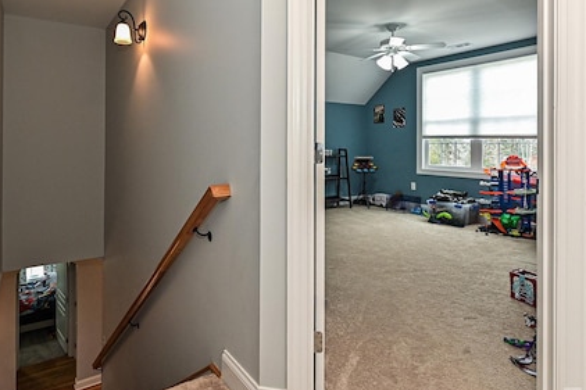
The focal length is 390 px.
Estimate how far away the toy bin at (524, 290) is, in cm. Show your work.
Edge pixels: (523, 268), (523, 303)
True size ≈ 24.2 cm
Apparent size = 303 − 268 = 35 px
Distance = focal length × true size ÷ apparent size = 390 × 24.2 ÷ 35 = 269.7 cm
